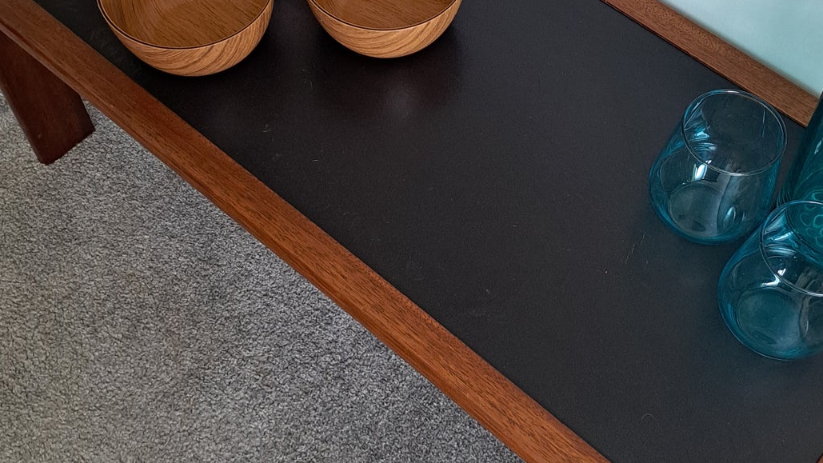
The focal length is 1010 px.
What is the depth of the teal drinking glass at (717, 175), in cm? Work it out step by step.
Opposite edges: (716, 90), (716, 243)
Actual size ≈ 13.2 cm
Apparent size = 243 − 90 = 153 px
Depth = focal length × actual size / apparent size = 1010 × 13.2 / 153 = 87.1 cm
